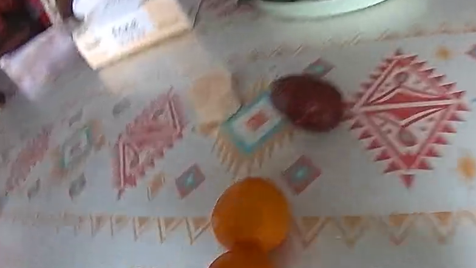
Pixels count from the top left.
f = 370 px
the dark fruit at <307, 102>, width
Reply in plain English. -> Just about 3.2 centimeters.
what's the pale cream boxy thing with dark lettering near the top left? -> looks like a box or packet
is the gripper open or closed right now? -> can't tell, no jaws clearly visible
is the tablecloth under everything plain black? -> no, it's pale with colored geometric patterns
